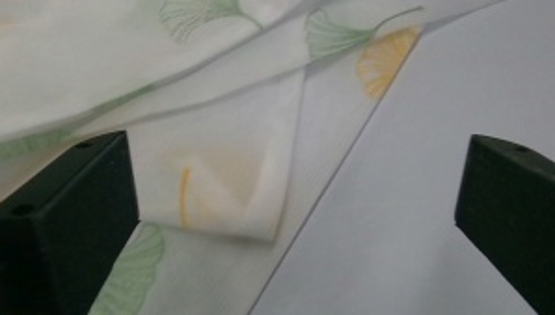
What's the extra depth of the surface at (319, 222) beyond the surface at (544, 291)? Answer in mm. 76
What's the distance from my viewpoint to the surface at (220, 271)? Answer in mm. 141
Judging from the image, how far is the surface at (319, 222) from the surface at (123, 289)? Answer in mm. 73
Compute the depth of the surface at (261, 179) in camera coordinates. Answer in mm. 157
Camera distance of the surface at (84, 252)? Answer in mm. 78
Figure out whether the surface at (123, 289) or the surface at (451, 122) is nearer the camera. surface at (123, 289)
